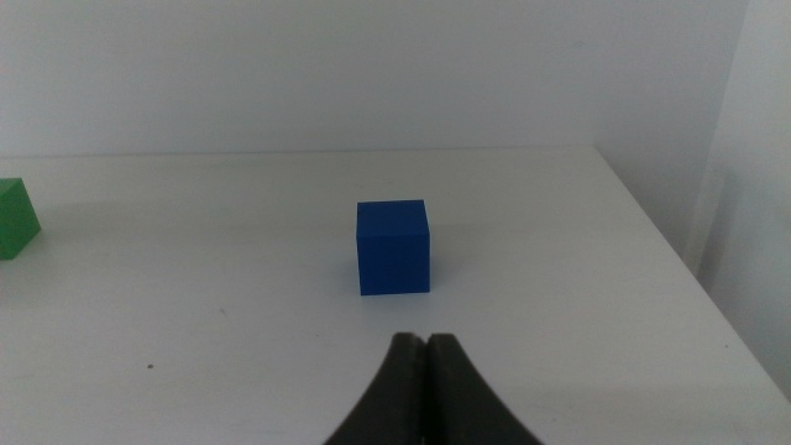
Along the tool's pointing axis, how far past the tip is the blue cube located at x=393, y=249 in cm?
25.4 cm along the approach axis.

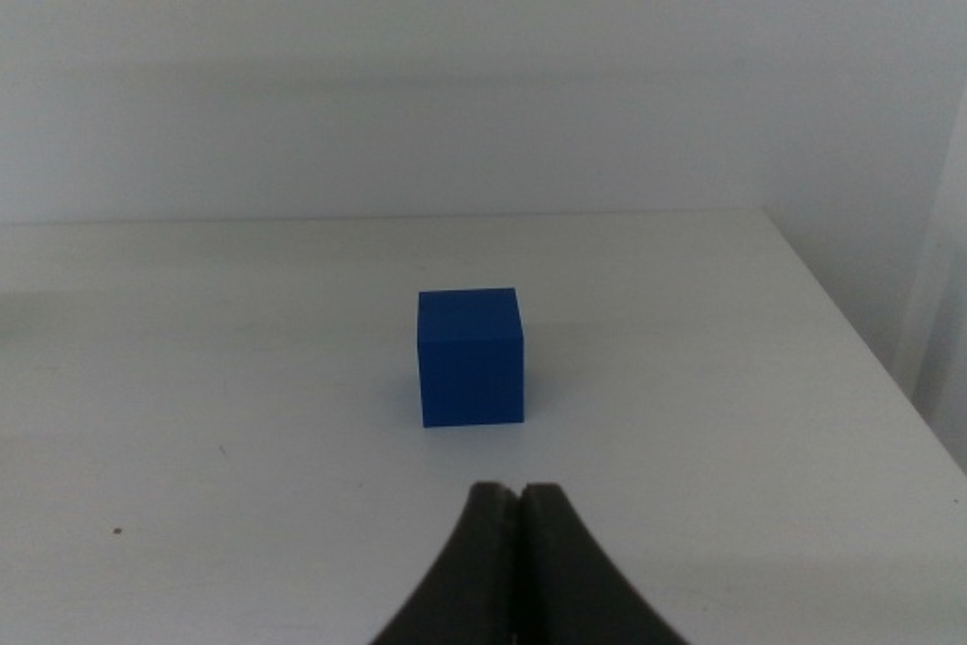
Along the tool's pointing axis, how far past the tip is the blue cube located at x=471, y=357 in cm?
25.4 cm along the approach axis.

